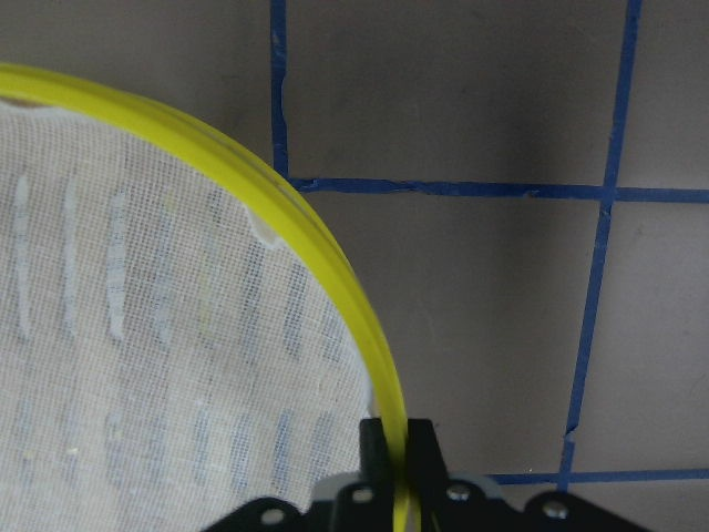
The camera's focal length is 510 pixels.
> Give me the range from the camera to the spot at <557, 515>. Reply in plain English.
About 0.103 m from the camera.
> Need depth of the spot at <75, 172> from the camera. Reply in plain English.
Approximately 0.159 m.
> How far into the scene is the spot at <194, 101>, counting from the camera? Reply in plain English.
The spot at <194, 101> sits about 0.334 m away.
> Camera distance of the spot at <551, 451>? Reply in plain English.
I'd estimate 0.421 m.
> Estimate the distance between the camera and the spot at <286, 155>. Reply in plain English.
0.347 m from the camera.
> What depth does the camera see the spot at <180, 289> at? Reply in plain English.
Its depth is about 0.169 m.
> What distance is the spot at <461, 278> from the camera at? Reply in plain English.
It's about 0.378 m away.
